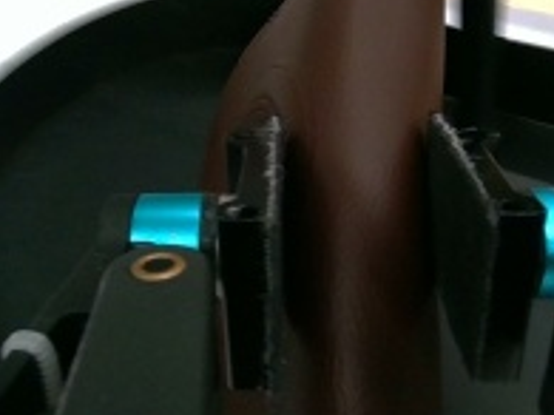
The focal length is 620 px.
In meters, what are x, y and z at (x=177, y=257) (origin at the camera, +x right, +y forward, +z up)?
(-0.012, 0.078, -0.006)

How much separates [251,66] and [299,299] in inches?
3.15

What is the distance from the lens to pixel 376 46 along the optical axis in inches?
4.79

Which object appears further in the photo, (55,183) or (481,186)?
(55,183)

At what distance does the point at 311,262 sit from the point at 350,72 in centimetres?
3.8

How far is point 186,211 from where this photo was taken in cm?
9.0

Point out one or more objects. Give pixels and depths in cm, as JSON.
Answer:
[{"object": "brown leather pouch", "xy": [350, 149], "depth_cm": 10.8}]

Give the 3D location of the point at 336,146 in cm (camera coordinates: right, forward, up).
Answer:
(1.1, 10.9, 1.1)

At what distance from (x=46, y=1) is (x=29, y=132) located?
95 mm

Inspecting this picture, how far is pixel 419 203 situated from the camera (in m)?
0.109

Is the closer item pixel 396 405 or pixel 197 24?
pixel 396 405

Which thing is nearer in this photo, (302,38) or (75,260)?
(302,38)

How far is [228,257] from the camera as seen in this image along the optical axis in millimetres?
85

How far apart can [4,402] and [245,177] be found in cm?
4.6

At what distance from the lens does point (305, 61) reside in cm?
12.9

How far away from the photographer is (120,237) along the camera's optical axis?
89 millimetres

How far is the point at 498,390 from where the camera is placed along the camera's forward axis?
149 millimetres

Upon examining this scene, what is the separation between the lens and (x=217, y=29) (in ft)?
0.741
